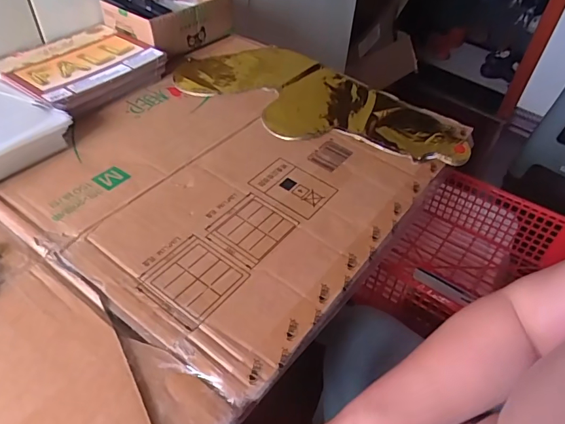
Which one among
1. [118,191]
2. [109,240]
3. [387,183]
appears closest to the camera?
[109,240]

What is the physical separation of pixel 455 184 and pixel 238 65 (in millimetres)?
603

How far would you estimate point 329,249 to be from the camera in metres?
0.474

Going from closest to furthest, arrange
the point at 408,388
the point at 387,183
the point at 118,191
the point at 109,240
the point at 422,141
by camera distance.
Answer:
the point at 408,388 → the point at 109,240 → the point at 118,191 → the point at 387,183 → the point at 422,141

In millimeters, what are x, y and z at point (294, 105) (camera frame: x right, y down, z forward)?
(18, -160, 666)

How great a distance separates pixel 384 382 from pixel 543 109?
2.576 meters

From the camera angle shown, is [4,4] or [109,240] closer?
[109,240]

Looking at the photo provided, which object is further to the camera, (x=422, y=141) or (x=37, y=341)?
(x=422, y=141)

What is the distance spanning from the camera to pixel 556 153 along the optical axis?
6.316ft

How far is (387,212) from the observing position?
1.716 feet

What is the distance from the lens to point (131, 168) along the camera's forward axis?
1.764ft

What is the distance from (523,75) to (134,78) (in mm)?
2460

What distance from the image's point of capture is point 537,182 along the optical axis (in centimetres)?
193.1

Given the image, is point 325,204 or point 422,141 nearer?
point 325,204

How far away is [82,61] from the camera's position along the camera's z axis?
668 mm

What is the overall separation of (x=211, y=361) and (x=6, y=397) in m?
0.157

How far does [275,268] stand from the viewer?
44.8 cm

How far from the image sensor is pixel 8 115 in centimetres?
57.1

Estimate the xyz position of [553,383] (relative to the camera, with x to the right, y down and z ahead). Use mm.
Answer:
(151, 95, 241)

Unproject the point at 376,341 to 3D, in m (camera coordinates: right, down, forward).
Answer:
(0.146, 0.199, 0.672)

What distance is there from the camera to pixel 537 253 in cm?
100.8

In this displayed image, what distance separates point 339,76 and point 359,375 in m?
0.488

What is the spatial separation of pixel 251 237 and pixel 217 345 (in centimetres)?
12.9
